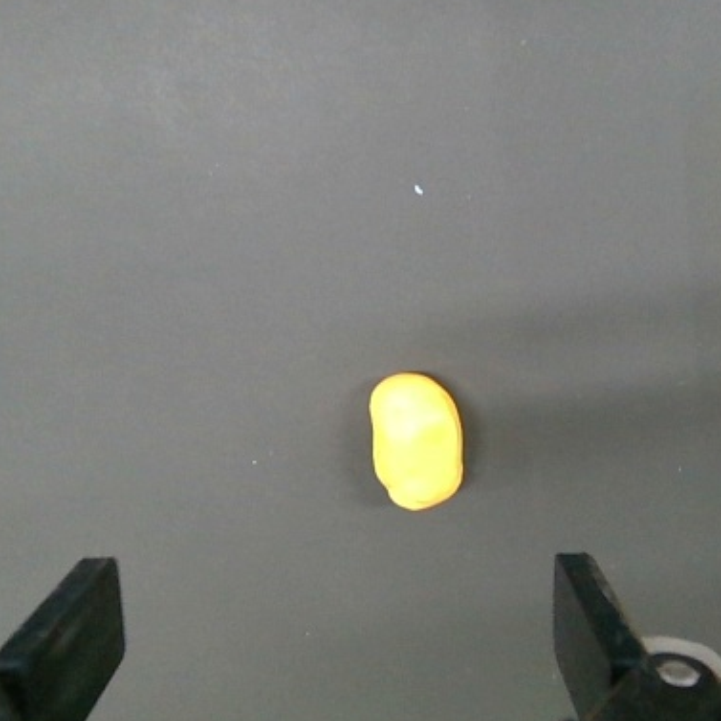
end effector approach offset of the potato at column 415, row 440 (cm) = 30.6
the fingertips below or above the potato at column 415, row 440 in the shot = below
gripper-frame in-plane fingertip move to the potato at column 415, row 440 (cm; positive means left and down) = -2.8, 3.9
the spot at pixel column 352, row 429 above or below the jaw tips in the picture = above
